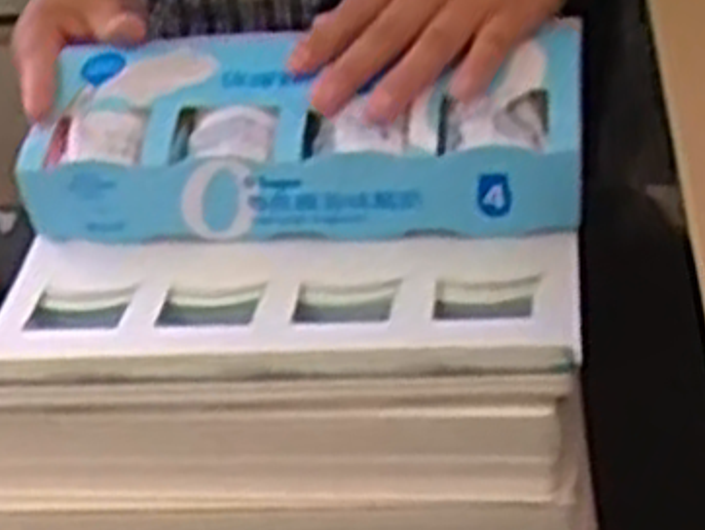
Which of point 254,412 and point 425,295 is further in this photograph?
point 425,295

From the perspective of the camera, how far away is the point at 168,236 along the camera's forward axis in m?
0.70

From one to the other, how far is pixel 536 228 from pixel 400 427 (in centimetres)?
14.8

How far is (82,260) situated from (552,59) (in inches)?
9.71

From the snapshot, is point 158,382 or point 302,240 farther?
point 302,240

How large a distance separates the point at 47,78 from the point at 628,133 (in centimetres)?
34.6

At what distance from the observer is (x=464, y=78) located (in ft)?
2.19

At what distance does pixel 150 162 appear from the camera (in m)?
0.68

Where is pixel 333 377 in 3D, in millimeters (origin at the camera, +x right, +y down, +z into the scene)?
(-7, 45, 573)

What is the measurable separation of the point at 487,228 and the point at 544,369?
0.13 meters

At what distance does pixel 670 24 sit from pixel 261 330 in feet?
1.01

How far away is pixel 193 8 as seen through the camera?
86.2 centimetres

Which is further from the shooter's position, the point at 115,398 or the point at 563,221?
the point at 563,221

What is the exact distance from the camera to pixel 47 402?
58.3 centimetres

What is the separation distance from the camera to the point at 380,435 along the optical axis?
1.860ft

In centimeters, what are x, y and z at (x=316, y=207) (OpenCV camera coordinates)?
(-1.7, -2.7, 67.7)

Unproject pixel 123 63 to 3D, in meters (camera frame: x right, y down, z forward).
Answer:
(-0.115, -0.101, 0.722)

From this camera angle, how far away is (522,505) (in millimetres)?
564

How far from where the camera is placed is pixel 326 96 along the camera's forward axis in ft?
2.23

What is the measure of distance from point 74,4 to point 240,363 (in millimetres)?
287

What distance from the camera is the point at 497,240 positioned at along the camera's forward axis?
2.197 feet
